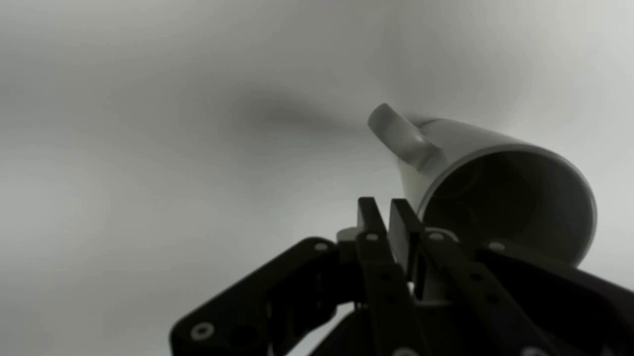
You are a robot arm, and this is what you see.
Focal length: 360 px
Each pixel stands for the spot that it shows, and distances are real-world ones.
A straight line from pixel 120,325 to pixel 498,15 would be 453 millimeters long.
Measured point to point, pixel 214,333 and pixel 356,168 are 233 millimeters apart.
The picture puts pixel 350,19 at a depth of 268 millimeters.
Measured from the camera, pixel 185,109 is 302 millimeters away.
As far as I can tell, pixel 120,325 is 386 millimeters from the camera.
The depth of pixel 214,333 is 84 millimeters.
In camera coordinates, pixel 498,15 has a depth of 259 millimeters.
